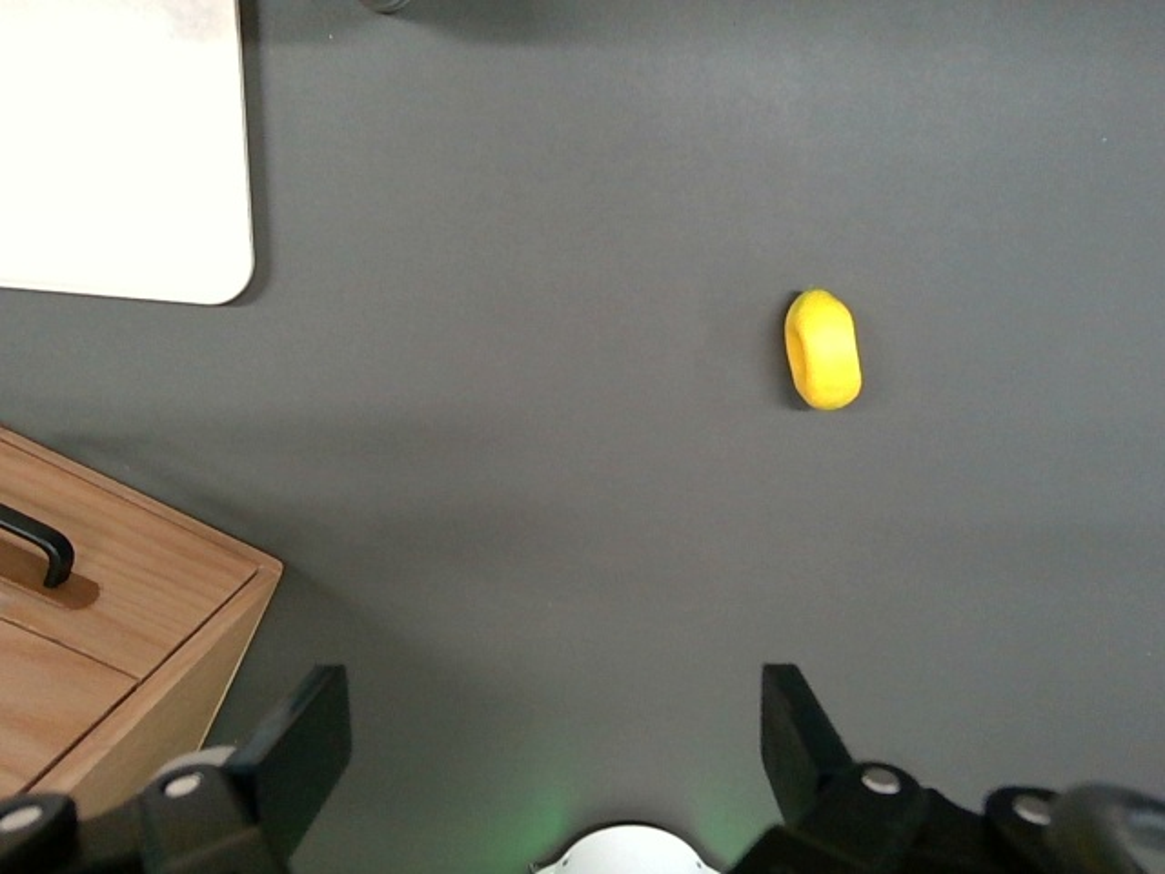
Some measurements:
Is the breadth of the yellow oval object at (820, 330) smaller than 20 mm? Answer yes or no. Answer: no
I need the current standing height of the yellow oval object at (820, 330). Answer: I'd say 50 mm.
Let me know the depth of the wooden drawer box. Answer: It's roughly 404 mm from the lens.
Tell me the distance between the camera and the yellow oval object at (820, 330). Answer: That's 469 mm.
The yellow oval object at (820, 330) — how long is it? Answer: 81 mm.
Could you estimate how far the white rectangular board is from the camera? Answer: About 478 mm from the camera.
